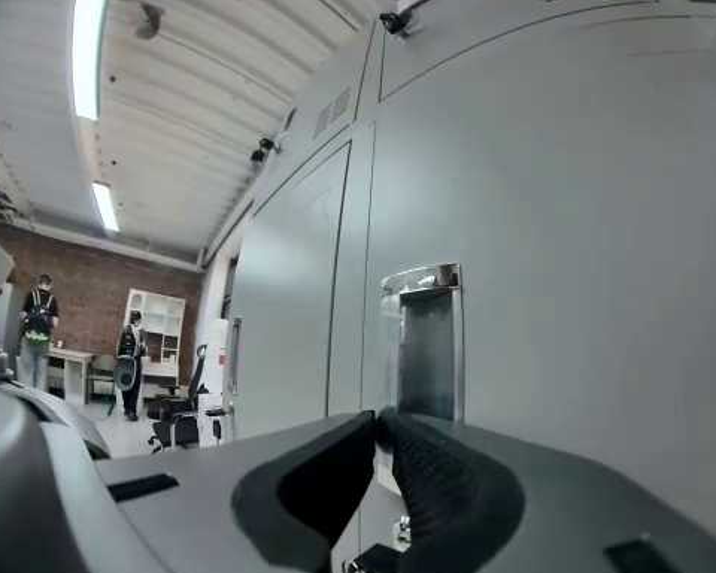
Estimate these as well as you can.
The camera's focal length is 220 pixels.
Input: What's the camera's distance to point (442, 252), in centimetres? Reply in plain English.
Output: Point (442, 252) lies at roughly 11.1 centimetres from the camera.
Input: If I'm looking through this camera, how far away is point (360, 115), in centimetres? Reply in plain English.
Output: From the viewpoint of this photo, point (360, 115) is 19.3 centimetres away.
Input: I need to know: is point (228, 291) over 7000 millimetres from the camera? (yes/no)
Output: No
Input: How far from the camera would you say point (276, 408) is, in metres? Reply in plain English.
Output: Measured from the camera, point (276, 408) is 0.177 metres away.
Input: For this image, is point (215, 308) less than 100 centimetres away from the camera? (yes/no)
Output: No
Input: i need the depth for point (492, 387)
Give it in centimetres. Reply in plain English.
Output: Point (492, 387) sits 6.7 centimetres from the camera.
